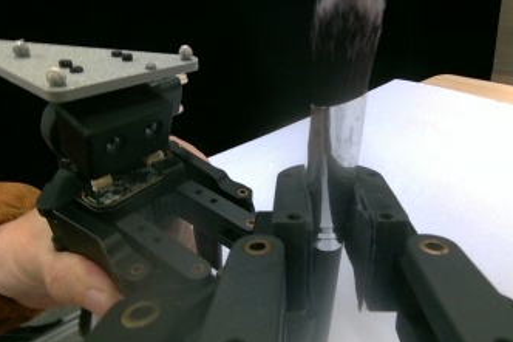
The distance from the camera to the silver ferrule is three inches.
